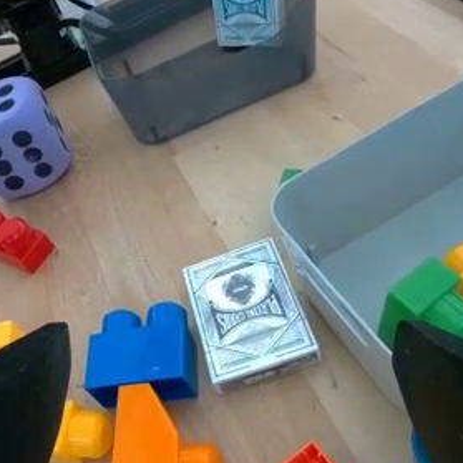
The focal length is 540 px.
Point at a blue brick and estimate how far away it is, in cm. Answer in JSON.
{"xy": [136, 354], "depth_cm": 32.8}
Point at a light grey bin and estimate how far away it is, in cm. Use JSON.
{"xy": [420, 190], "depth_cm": 35.9}
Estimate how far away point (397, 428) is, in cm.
28.6
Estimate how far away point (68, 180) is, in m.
0.500
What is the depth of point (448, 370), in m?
0.086
